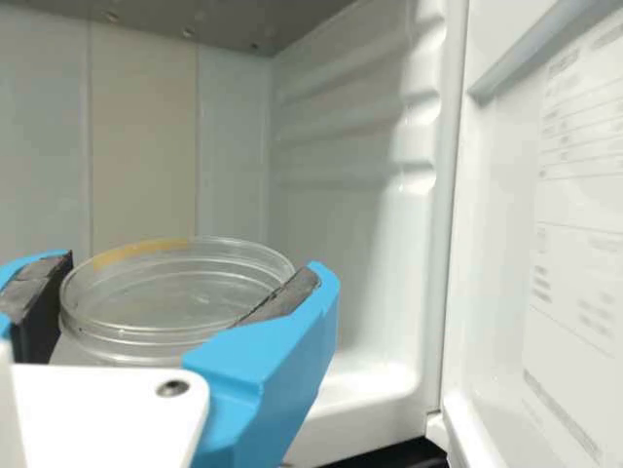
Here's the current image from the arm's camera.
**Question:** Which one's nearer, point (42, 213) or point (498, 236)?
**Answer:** point (498, 236)

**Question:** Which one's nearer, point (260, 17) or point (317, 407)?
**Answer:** point (317, 407)

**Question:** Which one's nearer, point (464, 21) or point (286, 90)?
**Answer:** point (464, 21)

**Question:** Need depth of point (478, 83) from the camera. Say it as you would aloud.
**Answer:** twenty-six centimetres

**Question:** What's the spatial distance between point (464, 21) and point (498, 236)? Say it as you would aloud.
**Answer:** thirteen centimetres

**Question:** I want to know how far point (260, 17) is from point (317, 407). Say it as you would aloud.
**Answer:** thirty-four centimetres

